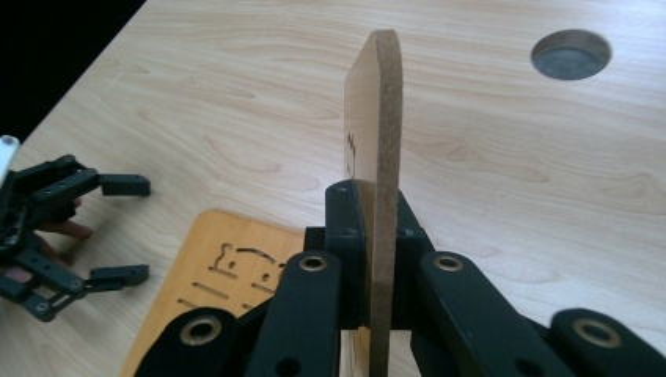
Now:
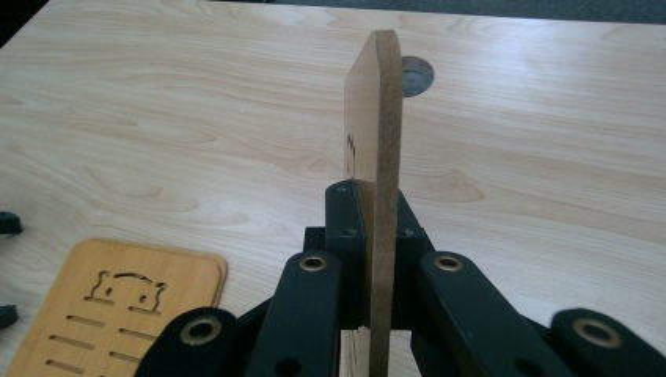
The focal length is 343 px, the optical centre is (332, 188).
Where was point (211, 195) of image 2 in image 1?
[334, 176]
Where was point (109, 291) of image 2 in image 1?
[232, 264]
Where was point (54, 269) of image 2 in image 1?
[178, 234]
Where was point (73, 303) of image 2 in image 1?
[198, 271]
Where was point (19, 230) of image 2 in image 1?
[148, 193]
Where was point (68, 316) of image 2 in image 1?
[194, 283]
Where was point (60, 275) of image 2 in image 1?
[186, 242]
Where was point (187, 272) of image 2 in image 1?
hidden
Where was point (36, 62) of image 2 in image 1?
[161, 32]
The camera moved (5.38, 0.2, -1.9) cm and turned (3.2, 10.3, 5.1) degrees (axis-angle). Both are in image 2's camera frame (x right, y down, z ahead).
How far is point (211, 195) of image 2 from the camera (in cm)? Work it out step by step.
Match in image 1: (334, 176)
Lens distortion: small
With the camera's turn undone = (334, 176) rotated by (-3.2, -10.3, -5.1) degrees = (272, 198)
Shift in x = 272 - 211 = 61 px
Pixels from centre = 272 - 332 = -60 px
Depth = (focal length * move right - pixels from centre * move ahead) / shift = (343 * 5.38 - (-60) * (-1.9)) / 61 = (1845.34 - 114) / 61 = 1731.34 / 61 = 28.4 cm
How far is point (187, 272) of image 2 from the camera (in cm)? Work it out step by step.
Match in image 1: hidden, so can't triangulate
Depth by eye: about 24.7 cm
